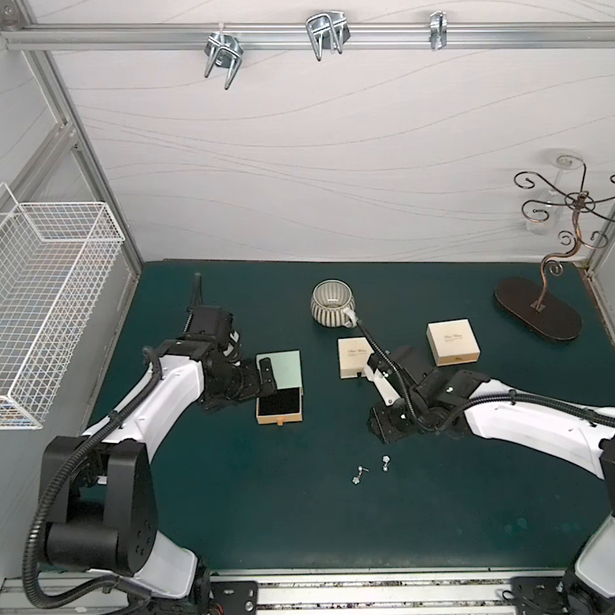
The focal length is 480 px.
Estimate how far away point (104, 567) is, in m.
0.45
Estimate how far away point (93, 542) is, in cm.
44.3
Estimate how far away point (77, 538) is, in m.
0.45
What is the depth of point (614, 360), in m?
1.07
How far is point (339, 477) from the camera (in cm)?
88.0
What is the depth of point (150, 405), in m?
0.53
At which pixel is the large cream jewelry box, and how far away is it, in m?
(452, 343), 1.047 m
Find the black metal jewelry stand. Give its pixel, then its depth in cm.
(525, 300), 113.6 cm
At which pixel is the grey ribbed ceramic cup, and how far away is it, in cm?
(337, 308), 105.5 cm
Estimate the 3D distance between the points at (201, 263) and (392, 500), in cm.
77.9
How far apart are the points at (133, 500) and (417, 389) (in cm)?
38.6
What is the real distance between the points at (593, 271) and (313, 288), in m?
0.76
